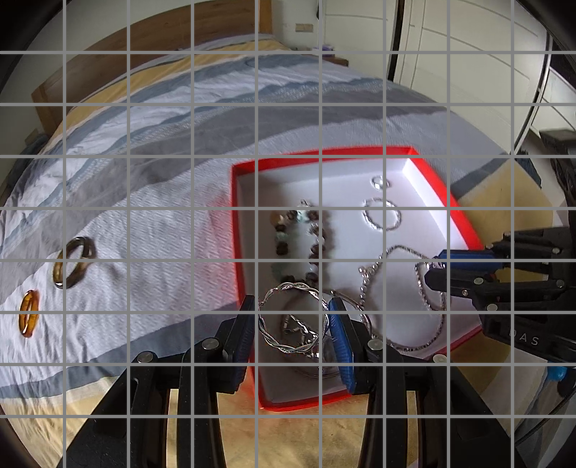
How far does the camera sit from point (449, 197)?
about 17.7 cm
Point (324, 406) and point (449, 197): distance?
about 21.2 cm
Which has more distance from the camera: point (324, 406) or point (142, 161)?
point (142, 161)
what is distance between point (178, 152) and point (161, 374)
about 30.7 cm
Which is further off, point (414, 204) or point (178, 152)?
point (178, 152)
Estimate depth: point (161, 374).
about 6.1 cm
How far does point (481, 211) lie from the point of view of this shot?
about 21.4 cm
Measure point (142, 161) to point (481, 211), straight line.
about 49.3 cm
